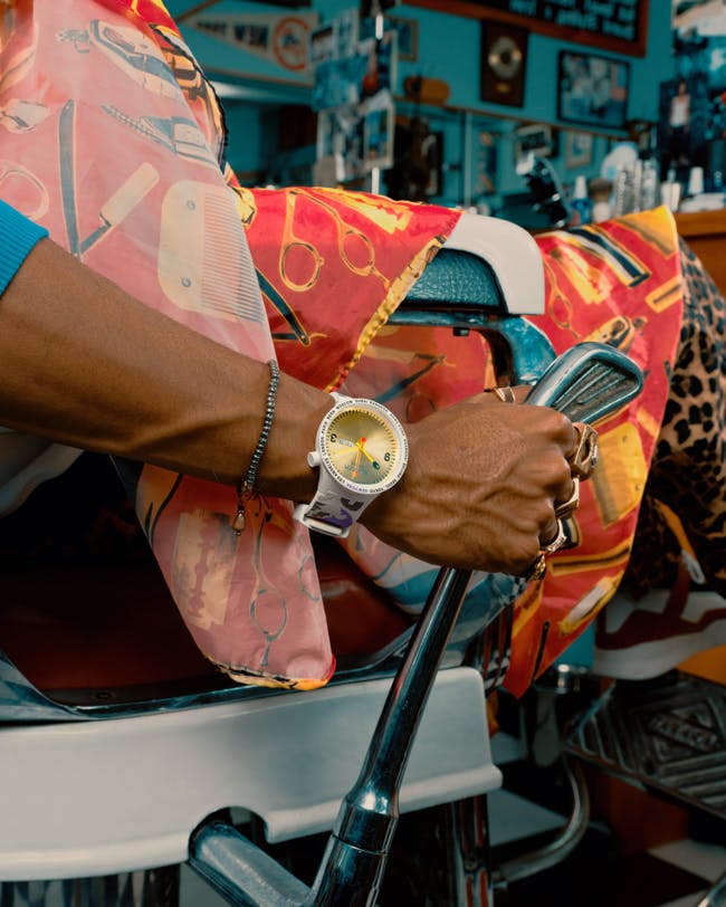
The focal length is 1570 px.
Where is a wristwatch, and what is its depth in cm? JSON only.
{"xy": [353, 462], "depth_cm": 72.2}
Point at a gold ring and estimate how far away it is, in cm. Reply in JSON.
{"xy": [584, 451], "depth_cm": 78.1}
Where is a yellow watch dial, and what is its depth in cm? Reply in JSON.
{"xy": [361, 447], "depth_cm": 72.6}
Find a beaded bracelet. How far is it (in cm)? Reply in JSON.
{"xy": [257, 452], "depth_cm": 70.8}
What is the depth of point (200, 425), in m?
0.693
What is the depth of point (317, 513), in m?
0.730
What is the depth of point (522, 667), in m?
0.990
